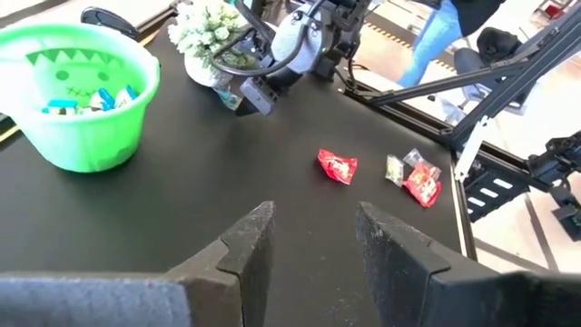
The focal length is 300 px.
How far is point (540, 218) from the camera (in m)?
2.155
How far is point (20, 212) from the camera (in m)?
0.331
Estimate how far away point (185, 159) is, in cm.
44.8
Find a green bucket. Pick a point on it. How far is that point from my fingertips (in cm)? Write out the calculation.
Where the fingertips would meet: at (319, 217), depth ≈ 11.0 cm
Green bucket: at (77, 100), depth ≈ 40.4 cm
Ahead = object depth - fingertip depth = 40.4 - 11.0 = 29.4 cm
Right of the fingertips ≈ -30.8 cm
Down from the fingertips ≈ -11.0 cm
Distance = √(ahead² + right² + down²) = √(29.4² + (-30.8)² + (-11.0)²) = 44.0 cm
